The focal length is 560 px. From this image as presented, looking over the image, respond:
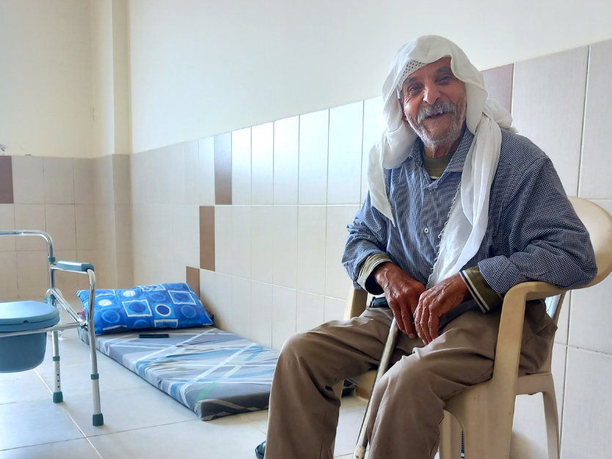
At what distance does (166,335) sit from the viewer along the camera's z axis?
119 inches

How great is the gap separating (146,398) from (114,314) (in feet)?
3.22

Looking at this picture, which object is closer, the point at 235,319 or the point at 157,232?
the point at 235,319

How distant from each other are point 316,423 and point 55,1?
14.5 ft

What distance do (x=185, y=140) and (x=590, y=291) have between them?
2.61 m

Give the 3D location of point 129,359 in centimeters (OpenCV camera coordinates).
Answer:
(-83, 61, 261)

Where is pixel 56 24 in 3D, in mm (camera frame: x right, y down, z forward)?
(-2042, -1674, 4476)

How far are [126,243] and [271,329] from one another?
2058mm

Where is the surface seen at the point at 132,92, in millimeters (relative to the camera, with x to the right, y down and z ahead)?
(-1344, -1059, 4250)

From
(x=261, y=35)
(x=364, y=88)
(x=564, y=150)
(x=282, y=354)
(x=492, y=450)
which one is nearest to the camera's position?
(x=492, y=450)

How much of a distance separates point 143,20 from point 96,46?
80 cm

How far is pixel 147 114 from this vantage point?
13.2 feet

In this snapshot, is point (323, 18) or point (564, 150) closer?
point (564, 150)

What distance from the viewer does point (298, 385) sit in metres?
1.28

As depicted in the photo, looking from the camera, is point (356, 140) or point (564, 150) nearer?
point (564, 150)

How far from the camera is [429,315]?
125 centimetres

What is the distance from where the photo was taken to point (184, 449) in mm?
1765

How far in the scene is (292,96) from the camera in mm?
2617

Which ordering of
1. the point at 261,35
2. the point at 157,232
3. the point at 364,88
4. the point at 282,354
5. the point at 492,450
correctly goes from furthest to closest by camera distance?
the point at 157,232
the point at 261,35
the point at 364,88
the point at 282,354
the point at 492,450

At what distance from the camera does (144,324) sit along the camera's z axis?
3093 millimetres

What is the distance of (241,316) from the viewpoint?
9.98 feet

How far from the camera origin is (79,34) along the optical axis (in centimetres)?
458

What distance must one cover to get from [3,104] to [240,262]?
2.66m
